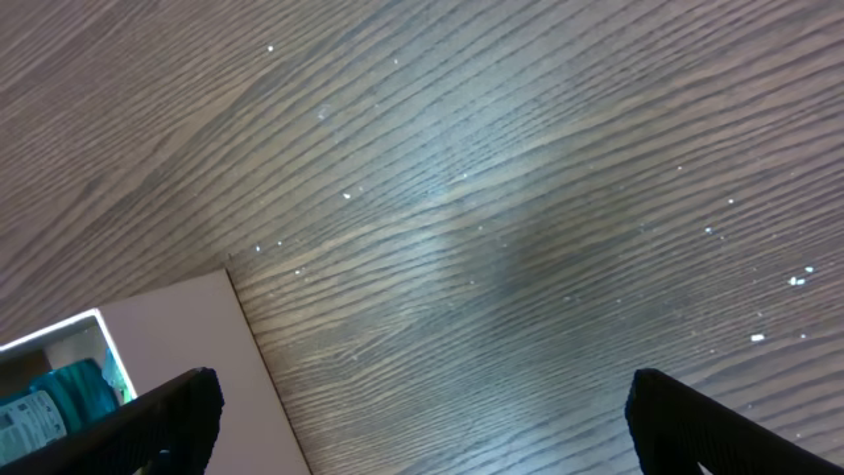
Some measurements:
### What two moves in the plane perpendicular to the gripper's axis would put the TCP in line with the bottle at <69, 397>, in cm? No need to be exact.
Move the gripper 25 cm to the left and 16 cm down.

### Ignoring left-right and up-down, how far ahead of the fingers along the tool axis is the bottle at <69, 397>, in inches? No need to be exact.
Close to 6 in.

